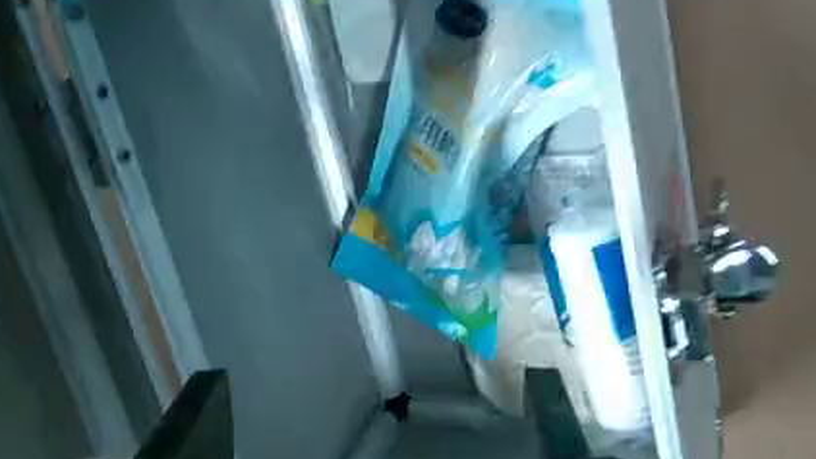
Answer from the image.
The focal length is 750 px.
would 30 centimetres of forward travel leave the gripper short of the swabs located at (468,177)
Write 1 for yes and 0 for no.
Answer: 0
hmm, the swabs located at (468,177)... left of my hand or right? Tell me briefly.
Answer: Looks like right.
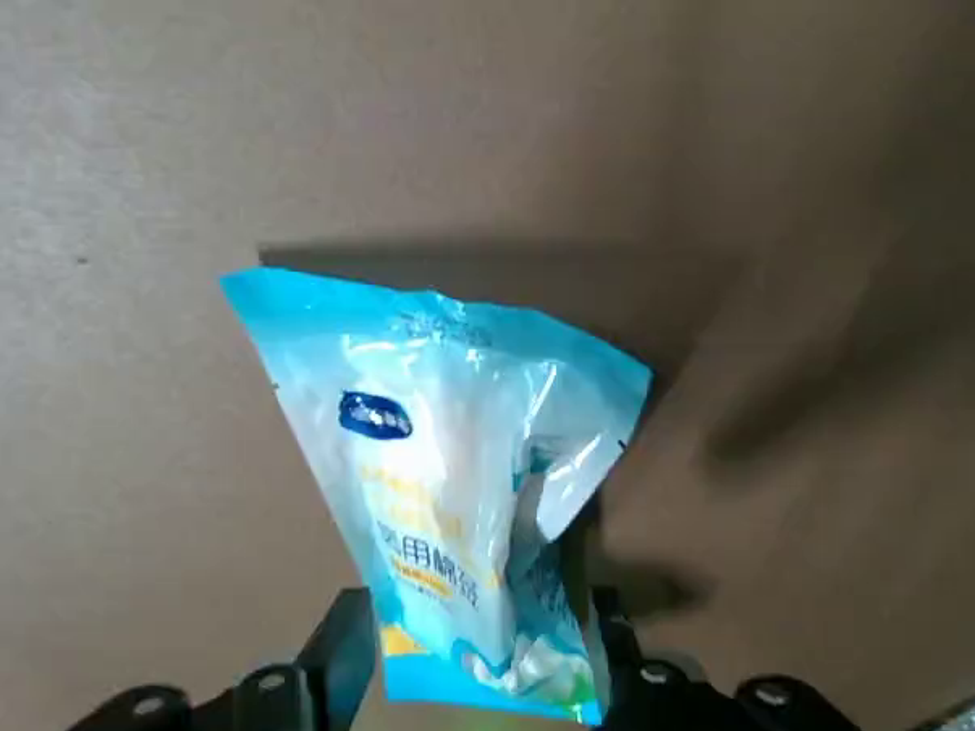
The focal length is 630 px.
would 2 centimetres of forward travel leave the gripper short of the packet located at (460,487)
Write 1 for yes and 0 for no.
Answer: 0
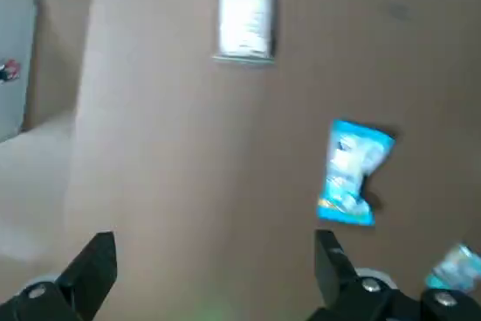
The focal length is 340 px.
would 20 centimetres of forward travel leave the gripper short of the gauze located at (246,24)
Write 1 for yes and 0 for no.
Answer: 1
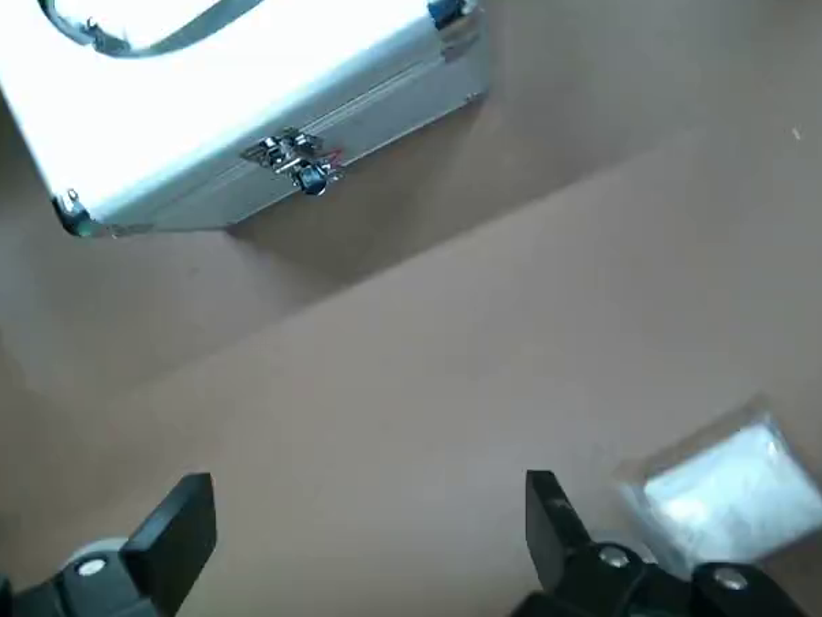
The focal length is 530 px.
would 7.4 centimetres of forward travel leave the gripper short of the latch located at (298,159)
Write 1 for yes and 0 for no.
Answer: 1
